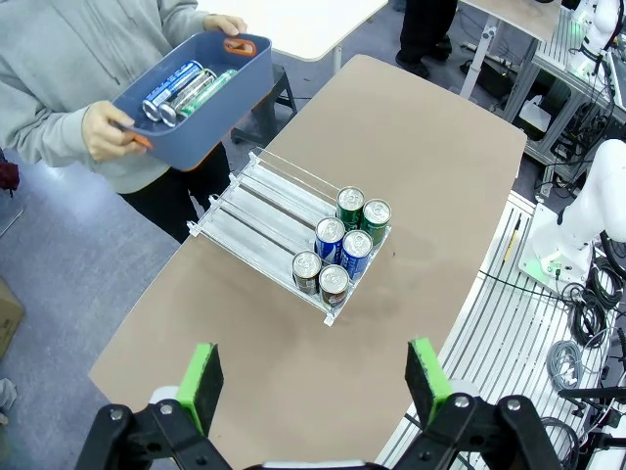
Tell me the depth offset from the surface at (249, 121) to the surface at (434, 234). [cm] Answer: -129
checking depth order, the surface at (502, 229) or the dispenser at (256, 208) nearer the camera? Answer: dispenser at (256, 208)
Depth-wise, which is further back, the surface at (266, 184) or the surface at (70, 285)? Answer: surface at (70, 285)
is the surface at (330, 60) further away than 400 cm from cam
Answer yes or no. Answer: no
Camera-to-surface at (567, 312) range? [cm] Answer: 81
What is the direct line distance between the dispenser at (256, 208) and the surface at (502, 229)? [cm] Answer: 69
